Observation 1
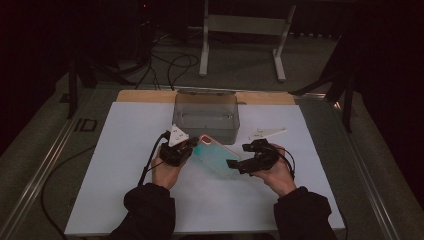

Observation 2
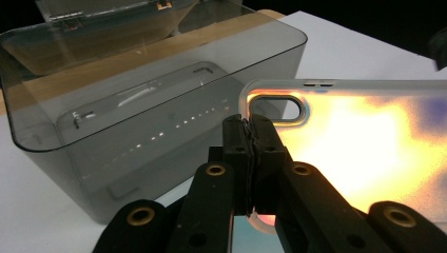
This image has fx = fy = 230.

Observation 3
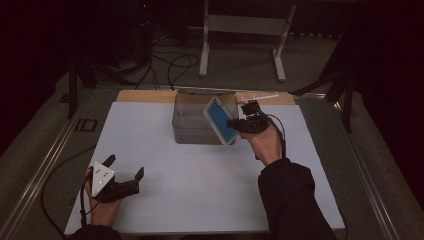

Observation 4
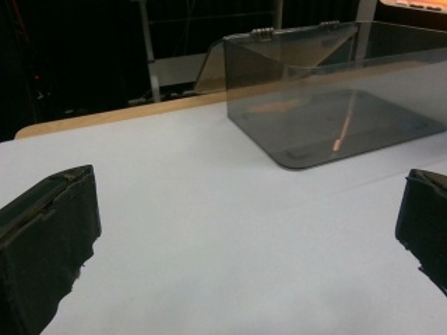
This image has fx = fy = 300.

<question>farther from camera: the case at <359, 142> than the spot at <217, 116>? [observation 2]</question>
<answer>No.</answer>
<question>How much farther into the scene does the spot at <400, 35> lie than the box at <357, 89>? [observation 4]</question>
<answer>The gap is 12.4 cm.</answer>
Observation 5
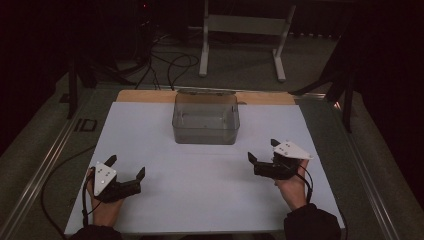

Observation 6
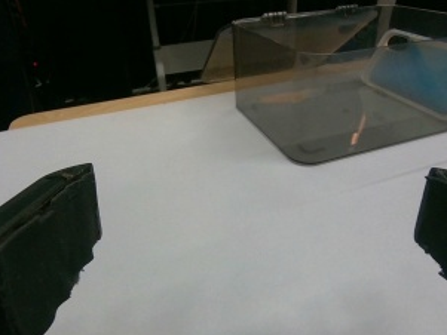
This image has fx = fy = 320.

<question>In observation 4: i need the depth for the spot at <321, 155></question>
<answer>The depth is 29.3 cm.</answer>
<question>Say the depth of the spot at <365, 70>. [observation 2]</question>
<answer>Around 35.3 cm.</answer>
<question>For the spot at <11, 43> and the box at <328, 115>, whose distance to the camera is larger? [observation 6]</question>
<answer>The spot at <11, 43> is more distant.</answer>
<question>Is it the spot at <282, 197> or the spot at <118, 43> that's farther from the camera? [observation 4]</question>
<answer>The spot at <118, 43> is further away.</answer>
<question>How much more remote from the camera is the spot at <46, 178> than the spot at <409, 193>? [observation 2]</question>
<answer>Around 11.6 cm, I think.</answer>
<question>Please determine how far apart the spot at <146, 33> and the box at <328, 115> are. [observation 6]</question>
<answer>Straight line: 155.7 cm.</answer>
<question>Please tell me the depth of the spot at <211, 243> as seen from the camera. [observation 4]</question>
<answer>Estimated at 21.9 cm.</answer>
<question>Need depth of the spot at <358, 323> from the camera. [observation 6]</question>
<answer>It's 16.7 cm away.</answer>
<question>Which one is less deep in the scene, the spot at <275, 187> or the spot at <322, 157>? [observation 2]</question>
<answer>The spot at <275, 187> is closer.</answer>
